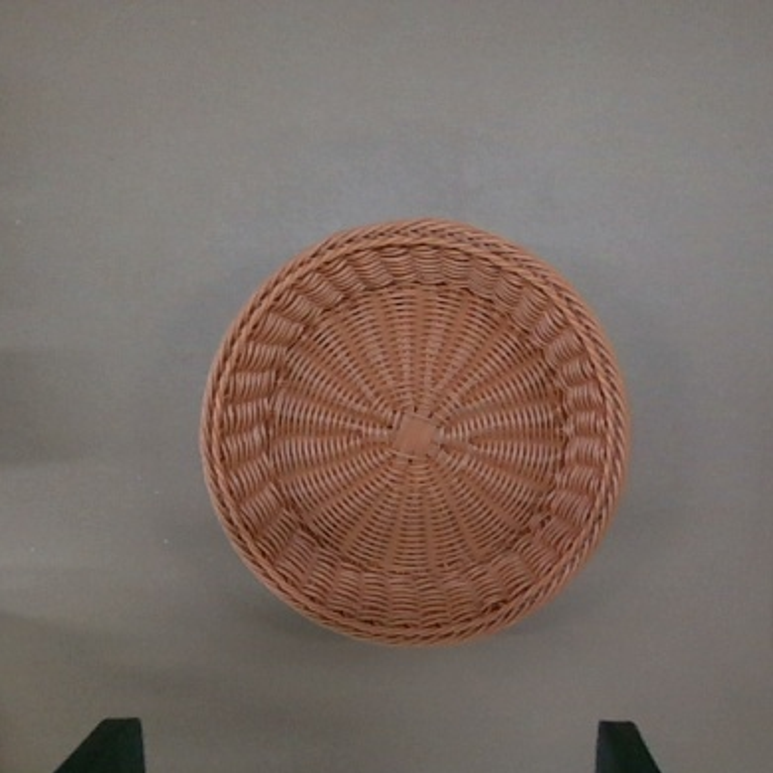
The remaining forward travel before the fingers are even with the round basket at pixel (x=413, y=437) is 16.3 inches.
